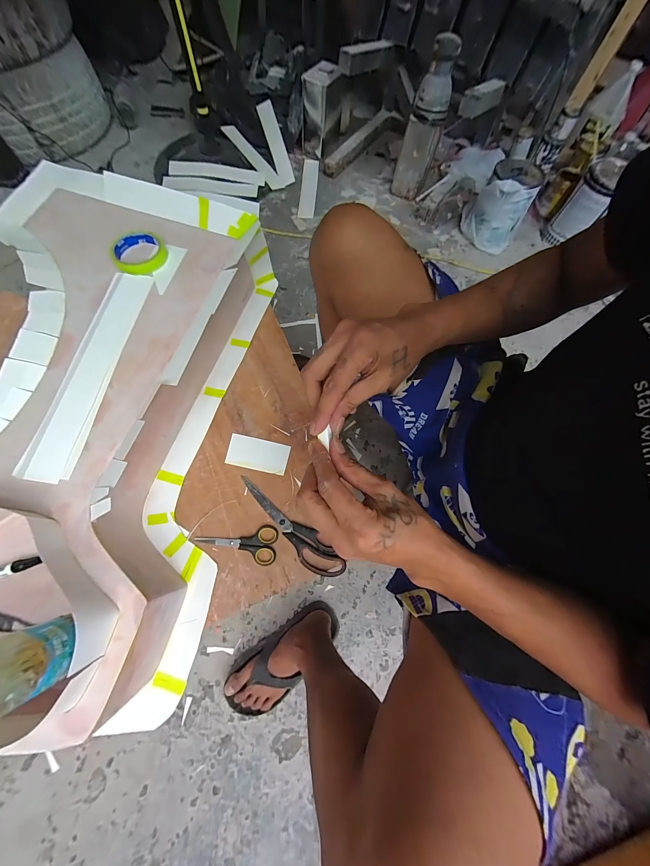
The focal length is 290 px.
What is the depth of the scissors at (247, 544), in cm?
49.1
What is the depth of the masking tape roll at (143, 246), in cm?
51.6
